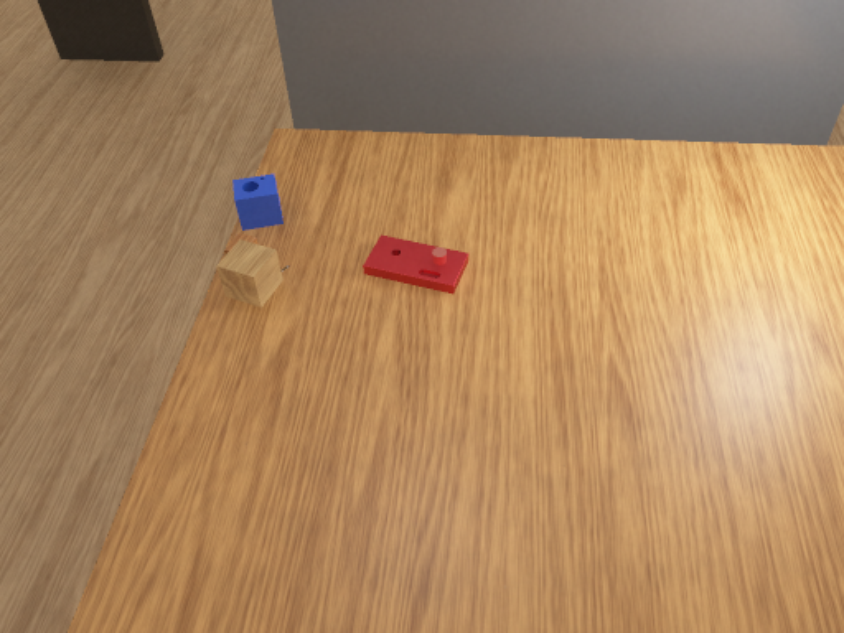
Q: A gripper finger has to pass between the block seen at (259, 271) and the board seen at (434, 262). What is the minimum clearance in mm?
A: 122
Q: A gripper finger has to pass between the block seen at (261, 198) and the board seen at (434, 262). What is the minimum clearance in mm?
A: 170
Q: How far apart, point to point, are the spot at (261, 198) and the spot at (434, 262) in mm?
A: 296
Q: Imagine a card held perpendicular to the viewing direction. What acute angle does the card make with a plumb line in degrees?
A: 47
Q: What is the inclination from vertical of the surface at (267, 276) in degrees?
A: 1
